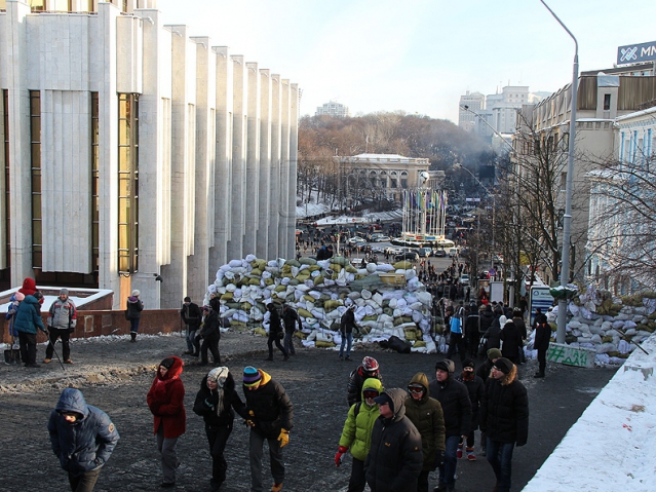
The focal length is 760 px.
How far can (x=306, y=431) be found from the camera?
9.71 meters

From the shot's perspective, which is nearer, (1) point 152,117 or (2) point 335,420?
(2) point 335,420

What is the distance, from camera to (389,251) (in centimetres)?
6593

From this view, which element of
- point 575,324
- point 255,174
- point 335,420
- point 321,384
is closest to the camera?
point 335,420

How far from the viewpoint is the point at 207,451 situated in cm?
854

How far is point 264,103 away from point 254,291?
107ft

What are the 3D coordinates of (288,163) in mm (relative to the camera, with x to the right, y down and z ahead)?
(-2982, -6280, 57955)

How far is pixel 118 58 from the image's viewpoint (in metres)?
28.1

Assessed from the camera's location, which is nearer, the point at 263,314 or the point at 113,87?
the point at 263,314

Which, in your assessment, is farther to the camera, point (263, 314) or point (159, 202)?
point (159, 202)

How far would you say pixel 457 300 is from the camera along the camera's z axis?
124 feet

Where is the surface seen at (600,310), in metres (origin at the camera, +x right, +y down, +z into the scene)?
(5.79, 1.38, 16.04)

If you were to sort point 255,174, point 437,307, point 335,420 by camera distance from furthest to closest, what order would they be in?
point 255,174 > point 437,307 > point 335,420

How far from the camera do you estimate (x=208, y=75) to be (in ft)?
117

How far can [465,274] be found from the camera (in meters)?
53.7

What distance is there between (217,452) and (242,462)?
1030 millimetres

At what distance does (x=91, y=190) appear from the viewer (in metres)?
28.4

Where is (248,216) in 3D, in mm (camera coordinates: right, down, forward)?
(-4882, -1839, 46856)

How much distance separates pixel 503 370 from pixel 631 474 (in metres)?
1.47

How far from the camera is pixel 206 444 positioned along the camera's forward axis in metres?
8.83

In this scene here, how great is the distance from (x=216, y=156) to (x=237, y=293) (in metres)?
21.8

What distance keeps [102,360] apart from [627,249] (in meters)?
10.9

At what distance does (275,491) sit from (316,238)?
69.5 metres
